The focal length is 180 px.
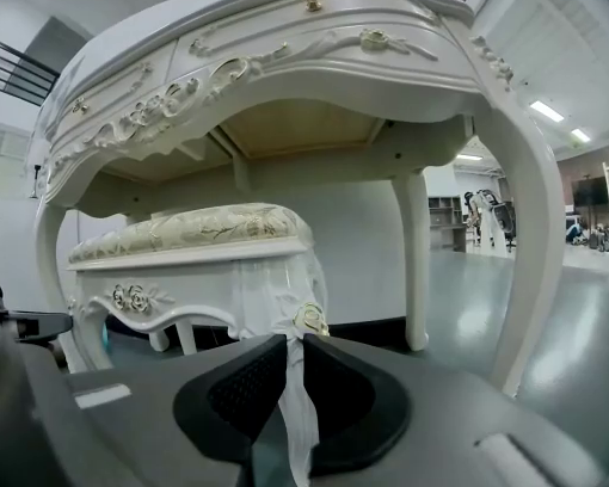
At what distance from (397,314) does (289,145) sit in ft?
1.95

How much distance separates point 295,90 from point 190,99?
0.11 m

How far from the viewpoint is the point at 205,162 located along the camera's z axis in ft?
1.40

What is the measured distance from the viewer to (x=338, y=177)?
1.511 feet

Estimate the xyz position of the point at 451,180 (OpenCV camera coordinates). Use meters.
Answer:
(2.887, -1.222, 2.921)

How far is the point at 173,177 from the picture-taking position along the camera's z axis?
46.7cm

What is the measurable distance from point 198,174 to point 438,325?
100.8cm

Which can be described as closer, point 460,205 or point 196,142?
point 196,142

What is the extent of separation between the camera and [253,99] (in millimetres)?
155

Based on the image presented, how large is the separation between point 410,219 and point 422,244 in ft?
0.24

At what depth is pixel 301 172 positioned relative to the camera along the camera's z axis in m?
0.46

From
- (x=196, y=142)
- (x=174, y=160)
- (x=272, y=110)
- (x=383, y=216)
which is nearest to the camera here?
(x=196, y=142)

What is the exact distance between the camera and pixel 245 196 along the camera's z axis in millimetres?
486

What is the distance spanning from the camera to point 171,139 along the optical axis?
0.519ft

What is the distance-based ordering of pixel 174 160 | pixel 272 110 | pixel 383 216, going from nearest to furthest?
pixel 272 110
pixel 174 160
pixel 383 216

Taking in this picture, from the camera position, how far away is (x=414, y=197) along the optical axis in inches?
17.09

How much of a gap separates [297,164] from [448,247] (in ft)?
11.84

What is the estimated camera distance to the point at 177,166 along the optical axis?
412 millimetres

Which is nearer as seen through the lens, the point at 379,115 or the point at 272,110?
the point at 379,115

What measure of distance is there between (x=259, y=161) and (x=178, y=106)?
0.32 metres

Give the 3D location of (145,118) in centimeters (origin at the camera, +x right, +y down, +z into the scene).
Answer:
(-18.1, -14.4, 14.2)

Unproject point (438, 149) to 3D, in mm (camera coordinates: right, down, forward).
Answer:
(283, -196, 310)

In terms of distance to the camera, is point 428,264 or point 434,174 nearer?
point 428,264
